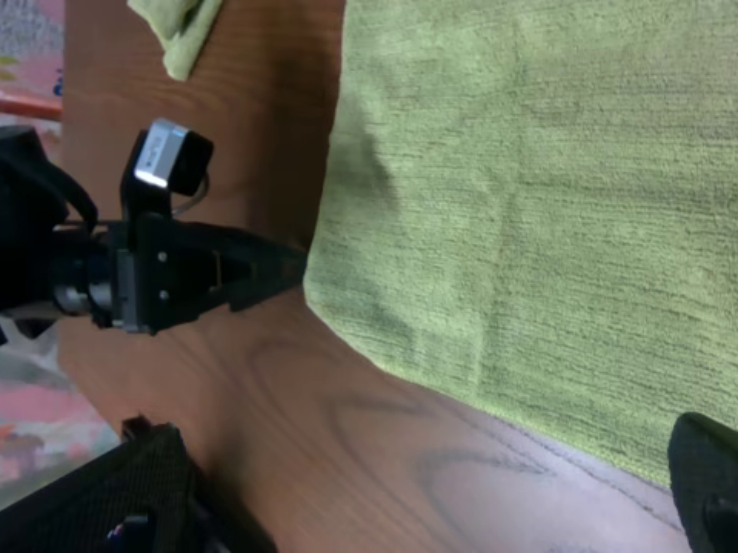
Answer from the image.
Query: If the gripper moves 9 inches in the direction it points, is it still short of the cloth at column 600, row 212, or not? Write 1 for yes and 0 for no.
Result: 0
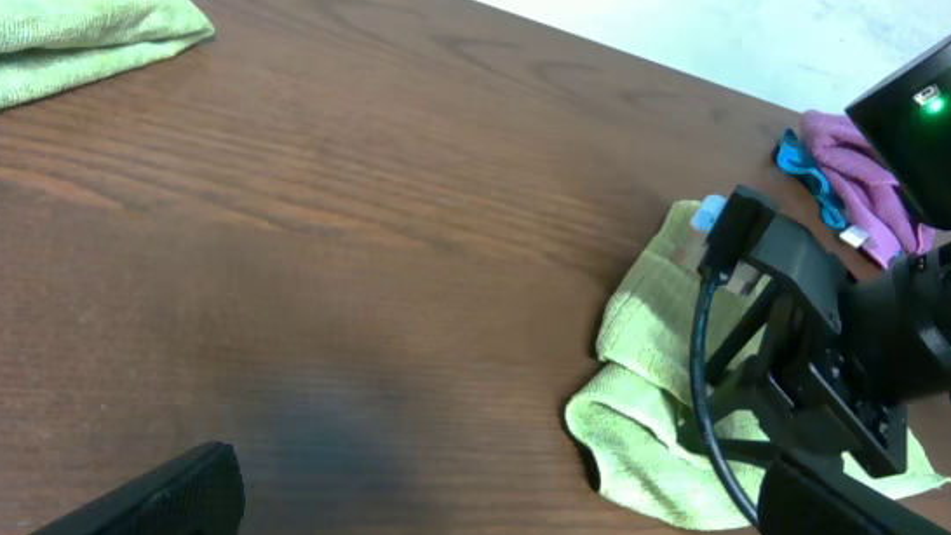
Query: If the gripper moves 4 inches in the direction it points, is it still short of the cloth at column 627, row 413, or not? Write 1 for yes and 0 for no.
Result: 1
